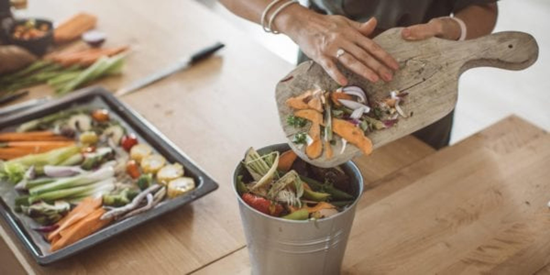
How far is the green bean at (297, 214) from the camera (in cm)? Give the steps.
Edge pixels: (283, 218), (309, 212)
True size ≈ 4.4 cm
Apparent size = √((309 − 283)² + (218 − 212)²) = 27 px
Focal length ≈ 660 px
Distance = focal length × true size / apparent size = 660 × 4.4 / 27 = 107.6 cm
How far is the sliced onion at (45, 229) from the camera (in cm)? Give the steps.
Edge pixels: (32, 229), (58, 226)
True size ≈ 5.6 cm
Apparent size = √((58 − 32)² + (229 − 226)²) = 26 px
Distance = focal length × true size / apparent size = 660 × 5.6 / 26 = 142.2 cm
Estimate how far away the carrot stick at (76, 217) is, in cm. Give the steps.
Edge pixels: (47, 236), (102, 198)
True size ≈ 14.6 cm
Apparent size = √((102 − 47)² + (236 − 198)²) = 67 px
Distance = focal length × true size / apparent size = 660 × 14.6 / 67 = 143.8 cm
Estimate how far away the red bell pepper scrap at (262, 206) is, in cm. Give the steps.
Edge pixels: (241, 195), (282, 212)
True size ≈ 7.5 cm
Apparent size = √((282 − 241)² + (212 − 195)²) = 44 px
Distance = focal length × true size / apparent size = 660 × 7.5 / 44 = 112.5 cm
